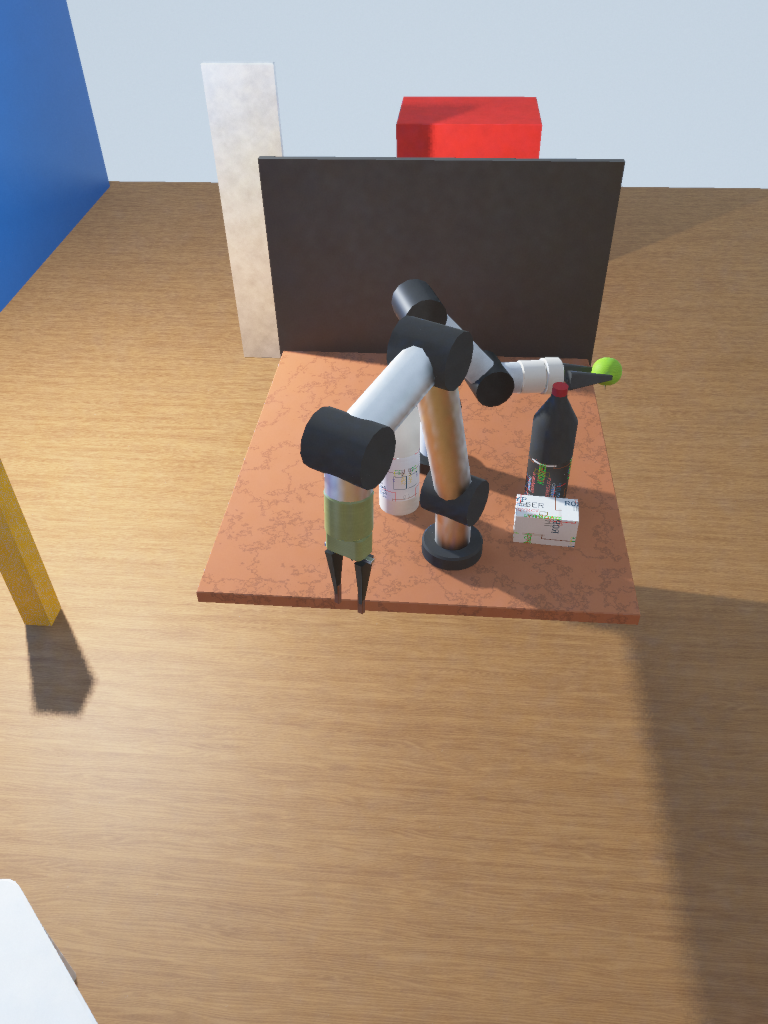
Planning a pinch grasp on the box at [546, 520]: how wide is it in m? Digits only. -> 0.13
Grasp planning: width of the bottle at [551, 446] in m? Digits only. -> 0.09
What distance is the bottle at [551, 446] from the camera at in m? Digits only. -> 1.60
